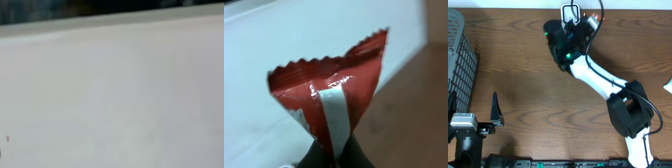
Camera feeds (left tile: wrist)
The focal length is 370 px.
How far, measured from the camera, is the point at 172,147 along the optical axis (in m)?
0.720

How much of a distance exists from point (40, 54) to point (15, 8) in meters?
0.100

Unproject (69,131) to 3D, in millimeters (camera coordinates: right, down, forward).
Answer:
(-82, 91, 704)

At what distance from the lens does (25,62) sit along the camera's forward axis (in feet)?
2.188

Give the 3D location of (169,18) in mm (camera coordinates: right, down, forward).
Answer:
(100, -114, 665)

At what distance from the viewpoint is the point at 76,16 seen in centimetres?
68.6

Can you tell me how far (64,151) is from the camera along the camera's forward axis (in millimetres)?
715

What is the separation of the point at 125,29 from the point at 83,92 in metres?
0.138

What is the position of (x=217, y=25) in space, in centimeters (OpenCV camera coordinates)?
(18.2, -10.1, 66.1)

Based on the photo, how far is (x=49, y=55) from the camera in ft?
2.182

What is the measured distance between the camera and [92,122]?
2.300 ft

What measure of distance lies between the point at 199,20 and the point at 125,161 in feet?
0.974

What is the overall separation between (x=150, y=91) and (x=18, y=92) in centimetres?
24.3

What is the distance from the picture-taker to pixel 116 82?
2.237ft

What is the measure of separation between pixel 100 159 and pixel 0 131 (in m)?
0.199

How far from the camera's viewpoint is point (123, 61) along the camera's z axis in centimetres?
67.2

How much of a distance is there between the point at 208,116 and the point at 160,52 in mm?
154

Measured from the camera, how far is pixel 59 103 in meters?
0.689
